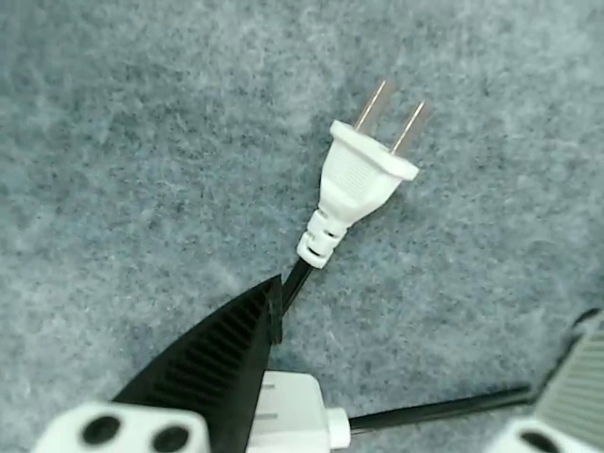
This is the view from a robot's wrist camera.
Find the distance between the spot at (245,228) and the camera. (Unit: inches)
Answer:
Roughly 5.0 inches.
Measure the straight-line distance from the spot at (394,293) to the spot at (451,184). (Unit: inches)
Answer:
Looks like 1.4 inches.
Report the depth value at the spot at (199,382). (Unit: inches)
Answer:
About 3.5 inches.
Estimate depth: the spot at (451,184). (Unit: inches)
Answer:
The depth is 4.8 inches.
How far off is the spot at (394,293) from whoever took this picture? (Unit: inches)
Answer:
I'd say 5.2 inches.
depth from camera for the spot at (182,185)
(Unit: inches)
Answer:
It's about 4.9 inches away.
